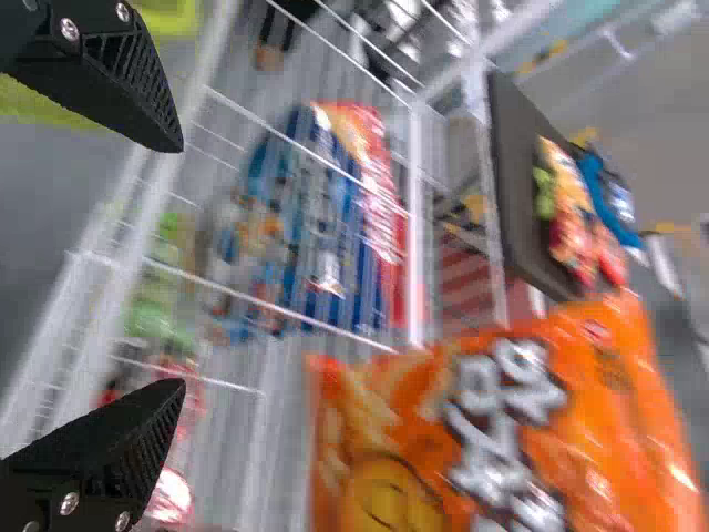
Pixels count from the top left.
Depth estimate for point column 330, row 157, please. Answer in a sentence.
=> The depth is 0.469m.
I'm wondering how far point column 557, row 218 is from the orange bag located at column 500, row 426. Answer in a sentence.
=> It comes to 1.020m.
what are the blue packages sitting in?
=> a white wire basket
At what distance from the camera does the orange bag located at column 500, row 426 appear? Answer in a sentence.
=> Its depth is about 0.235m.
Measure how far point column 156, row 222 and point column 576, row 268 are from each other. Tell me briefly.
=> Looks like 1.064m.
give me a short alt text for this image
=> Blurry wrist-camera view of a robot gripper near white wire racks and colorful snack packages.
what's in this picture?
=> A motion-blurred view past two black gripper fingers shows white wire baskets holding colorful packages, with a big orange snack bag in the foreground.
